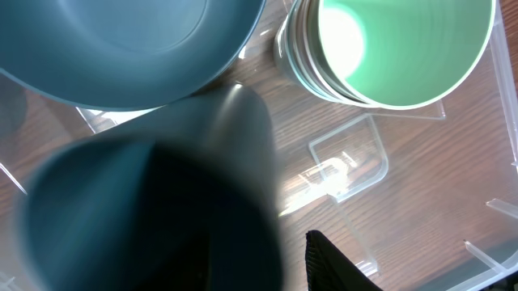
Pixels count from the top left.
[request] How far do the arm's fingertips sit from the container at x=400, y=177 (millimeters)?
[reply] approximately 253mm
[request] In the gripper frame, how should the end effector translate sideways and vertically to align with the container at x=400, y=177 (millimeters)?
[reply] 157mm right / 88mm down
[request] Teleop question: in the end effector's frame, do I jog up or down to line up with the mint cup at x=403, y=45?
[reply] up
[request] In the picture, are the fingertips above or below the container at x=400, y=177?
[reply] below
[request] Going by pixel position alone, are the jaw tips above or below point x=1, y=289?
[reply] above
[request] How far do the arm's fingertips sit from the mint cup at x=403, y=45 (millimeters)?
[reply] approximately 131mm
